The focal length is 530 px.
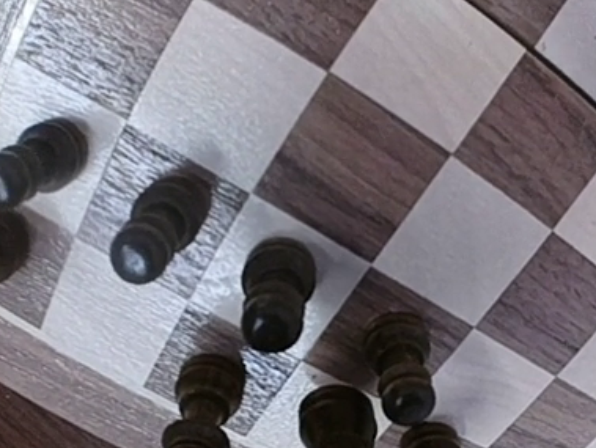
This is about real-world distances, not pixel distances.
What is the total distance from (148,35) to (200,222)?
40 millimetres

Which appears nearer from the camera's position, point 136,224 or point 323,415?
point 136,224

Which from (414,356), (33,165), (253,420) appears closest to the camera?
(33,165)

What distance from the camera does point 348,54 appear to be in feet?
0.332

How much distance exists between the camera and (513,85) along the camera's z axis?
10.2 cm

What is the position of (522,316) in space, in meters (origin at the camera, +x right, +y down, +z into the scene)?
(0.054, 0.022, 0.120)

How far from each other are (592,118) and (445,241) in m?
0.043

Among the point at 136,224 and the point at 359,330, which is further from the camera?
the point at 359,330

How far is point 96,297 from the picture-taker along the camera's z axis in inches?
4.79

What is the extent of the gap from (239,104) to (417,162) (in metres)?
0.038

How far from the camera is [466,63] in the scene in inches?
3.97

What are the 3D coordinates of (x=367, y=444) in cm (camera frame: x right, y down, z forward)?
(1.5, 4.8, 10.8)

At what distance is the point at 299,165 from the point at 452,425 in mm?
80

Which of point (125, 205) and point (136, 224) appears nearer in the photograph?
point (136, 224)

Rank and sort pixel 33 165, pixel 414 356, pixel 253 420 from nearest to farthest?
pixel 33 165, pixel 414 356, pixel 253 420

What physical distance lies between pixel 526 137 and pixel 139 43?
0.082 meters

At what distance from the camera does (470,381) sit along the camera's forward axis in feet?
0.415

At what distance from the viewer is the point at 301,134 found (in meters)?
0.107

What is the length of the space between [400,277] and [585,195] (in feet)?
0.154

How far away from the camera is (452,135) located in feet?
0.348

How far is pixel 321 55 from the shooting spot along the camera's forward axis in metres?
0.102

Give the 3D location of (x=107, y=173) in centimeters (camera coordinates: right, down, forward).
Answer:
(-4.1, -1.1, 11.1)

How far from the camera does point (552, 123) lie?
0.104m
